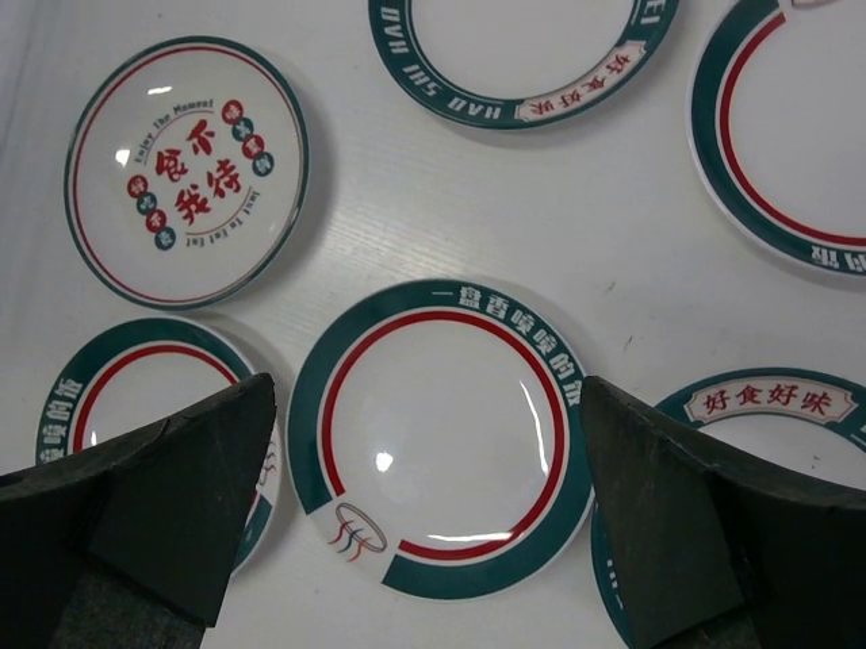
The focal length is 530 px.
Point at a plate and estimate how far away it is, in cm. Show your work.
Pixel: (437, 456)
Endpoints: (424, 281), (449, 600)
Apparent size = √((449 - 424)² + (600 - 281)²) = 320 px
True size ≈ 19.6 cm
Distance from the camera = focal length × true size / apparent size = 530 × 19.6 / 320 = 32.5 cm
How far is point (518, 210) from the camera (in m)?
0.345
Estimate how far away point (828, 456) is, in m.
0.298
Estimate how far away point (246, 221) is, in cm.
38.5
